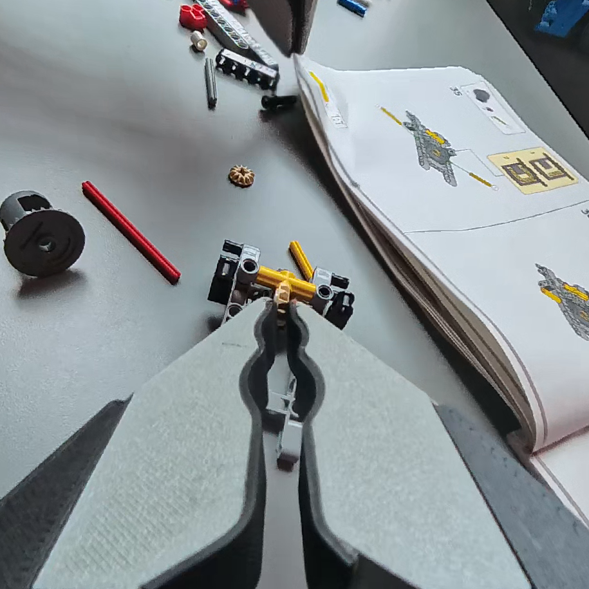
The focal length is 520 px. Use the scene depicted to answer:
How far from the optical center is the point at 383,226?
267mm

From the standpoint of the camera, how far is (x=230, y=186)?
0.883ft

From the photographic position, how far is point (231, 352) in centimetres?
11.0

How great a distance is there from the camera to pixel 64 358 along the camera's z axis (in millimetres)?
185

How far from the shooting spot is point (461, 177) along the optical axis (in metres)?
0.330

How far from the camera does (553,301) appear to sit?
0.273 m

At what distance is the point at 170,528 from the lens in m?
0.068
